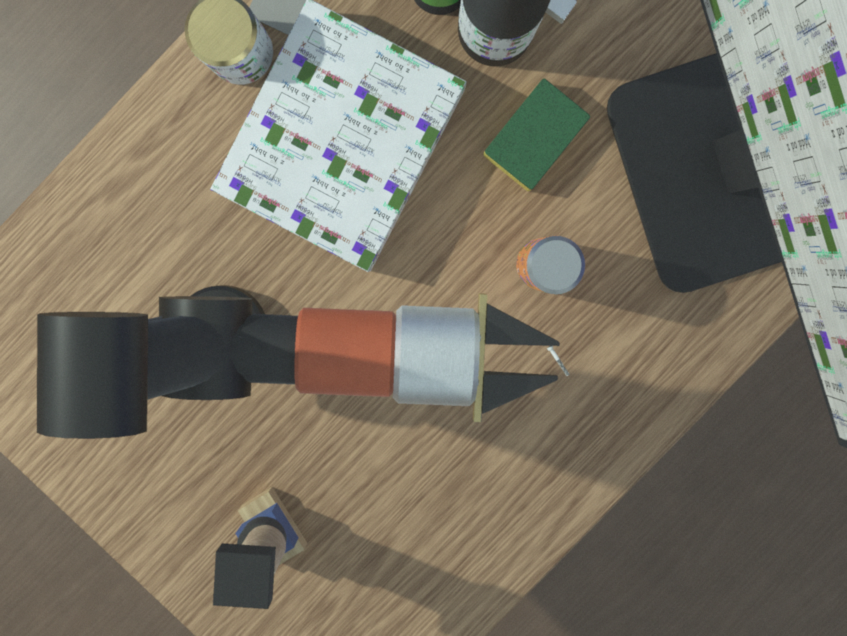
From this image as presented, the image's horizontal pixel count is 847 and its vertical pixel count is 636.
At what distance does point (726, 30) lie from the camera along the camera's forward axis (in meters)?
0.996

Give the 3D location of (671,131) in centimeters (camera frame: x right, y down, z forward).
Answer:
(24.9, -18.7, 119.1)

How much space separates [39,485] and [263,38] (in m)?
0.509

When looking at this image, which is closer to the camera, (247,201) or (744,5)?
(744,5)

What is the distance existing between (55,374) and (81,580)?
51.05 inches

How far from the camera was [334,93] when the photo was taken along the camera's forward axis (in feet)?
3.732

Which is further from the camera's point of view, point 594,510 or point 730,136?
point 594,510

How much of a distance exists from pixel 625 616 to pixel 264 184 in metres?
1.098

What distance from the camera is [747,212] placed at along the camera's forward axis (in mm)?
1195

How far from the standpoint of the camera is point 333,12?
44.63 inches

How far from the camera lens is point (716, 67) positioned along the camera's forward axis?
1.187 meters

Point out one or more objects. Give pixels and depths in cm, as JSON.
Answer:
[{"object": "box", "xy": [339, 135], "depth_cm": 114.0}, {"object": "block", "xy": [560, 9], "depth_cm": 117.3}]

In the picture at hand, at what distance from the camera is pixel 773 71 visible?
36.04 inches

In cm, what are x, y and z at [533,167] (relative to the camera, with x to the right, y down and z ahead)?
(10.8, -14.8, 116.7)

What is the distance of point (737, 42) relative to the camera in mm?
978

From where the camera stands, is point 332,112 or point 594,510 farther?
point 594,510

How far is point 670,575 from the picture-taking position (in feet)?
6.285

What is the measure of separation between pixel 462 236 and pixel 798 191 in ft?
1.203
